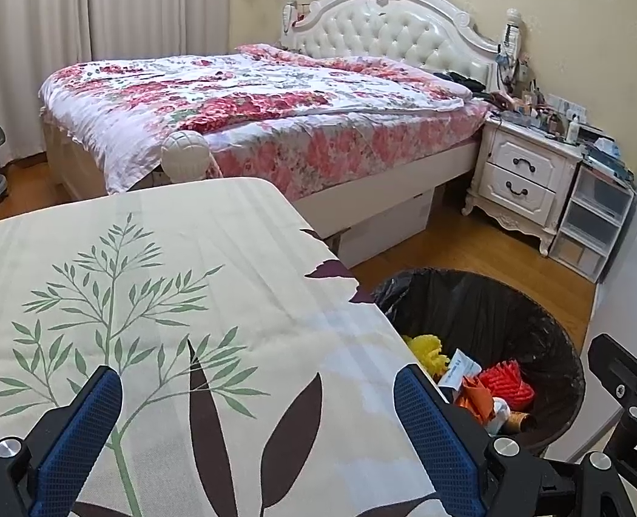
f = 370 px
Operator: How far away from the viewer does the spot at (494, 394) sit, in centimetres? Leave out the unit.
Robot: 39.2
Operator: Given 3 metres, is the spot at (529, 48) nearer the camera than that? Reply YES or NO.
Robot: YES
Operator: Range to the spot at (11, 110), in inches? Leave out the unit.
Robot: 72.8
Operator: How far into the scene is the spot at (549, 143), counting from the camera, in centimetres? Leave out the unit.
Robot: 147.3
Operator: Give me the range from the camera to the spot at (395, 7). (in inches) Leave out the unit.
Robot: 80.7
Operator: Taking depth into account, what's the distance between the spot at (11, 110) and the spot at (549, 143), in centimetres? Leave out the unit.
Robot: 331.6
